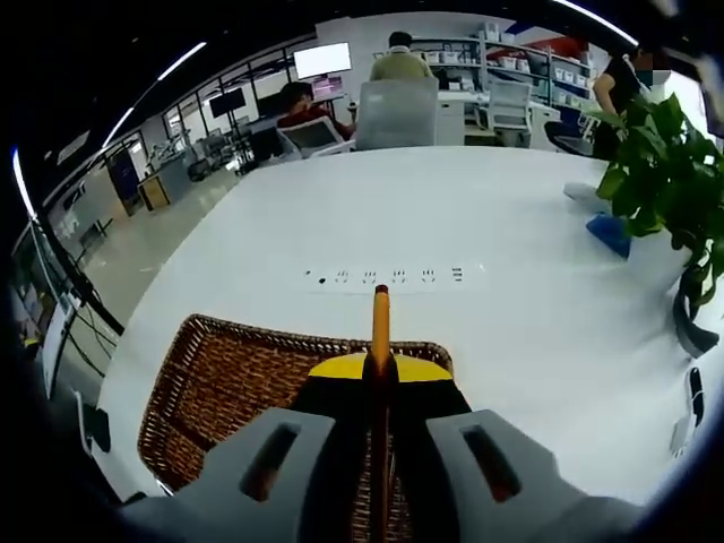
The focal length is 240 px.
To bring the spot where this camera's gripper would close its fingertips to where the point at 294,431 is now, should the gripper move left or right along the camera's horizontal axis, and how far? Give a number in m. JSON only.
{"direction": "left", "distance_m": 0.036}

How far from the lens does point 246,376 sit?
0.787 ft

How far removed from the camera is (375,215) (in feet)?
1.57

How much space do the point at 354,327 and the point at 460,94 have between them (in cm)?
328.1

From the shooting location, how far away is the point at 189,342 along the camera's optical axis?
0.26 m

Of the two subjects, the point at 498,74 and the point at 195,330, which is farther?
the point at 498,74

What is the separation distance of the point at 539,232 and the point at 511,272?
132 mm

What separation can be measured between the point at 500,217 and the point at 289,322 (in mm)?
415

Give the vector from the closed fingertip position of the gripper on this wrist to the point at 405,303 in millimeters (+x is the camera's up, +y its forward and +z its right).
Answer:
(-12, 184, 29)

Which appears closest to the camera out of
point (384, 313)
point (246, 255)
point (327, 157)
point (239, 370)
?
point (384, 313)

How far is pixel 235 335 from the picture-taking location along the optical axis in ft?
0.91

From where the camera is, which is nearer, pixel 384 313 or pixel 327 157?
pixel 384 313

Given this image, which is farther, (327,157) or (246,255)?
(327,157)

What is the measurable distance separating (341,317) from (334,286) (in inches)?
2.29

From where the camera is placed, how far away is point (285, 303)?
0.34m

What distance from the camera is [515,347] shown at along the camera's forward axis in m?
0.23

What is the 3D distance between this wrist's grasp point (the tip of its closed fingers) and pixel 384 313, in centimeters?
2.3

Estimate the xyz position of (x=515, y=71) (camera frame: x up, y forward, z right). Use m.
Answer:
(4.015, 3.475, 3.113)

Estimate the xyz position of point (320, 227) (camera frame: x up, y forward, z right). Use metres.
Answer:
(0.050, 0.473, -0.109)

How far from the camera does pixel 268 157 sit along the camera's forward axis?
12.619 ft

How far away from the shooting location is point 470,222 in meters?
0.42

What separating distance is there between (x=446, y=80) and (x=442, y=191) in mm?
5206

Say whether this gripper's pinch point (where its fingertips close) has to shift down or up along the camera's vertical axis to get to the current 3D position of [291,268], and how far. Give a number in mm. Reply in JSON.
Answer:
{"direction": "up", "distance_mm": 28}

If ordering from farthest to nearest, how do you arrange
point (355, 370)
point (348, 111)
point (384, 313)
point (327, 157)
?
point (348, 111), point (327, 157), point (384, 313), point (355, 370)

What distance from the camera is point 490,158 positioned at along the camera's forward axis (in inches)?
25.47

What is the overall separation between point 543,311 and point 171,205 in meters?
5.32

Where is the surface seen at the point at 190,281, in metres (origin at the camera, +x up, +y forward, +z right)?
(-0.063, 0.409, -0.403)
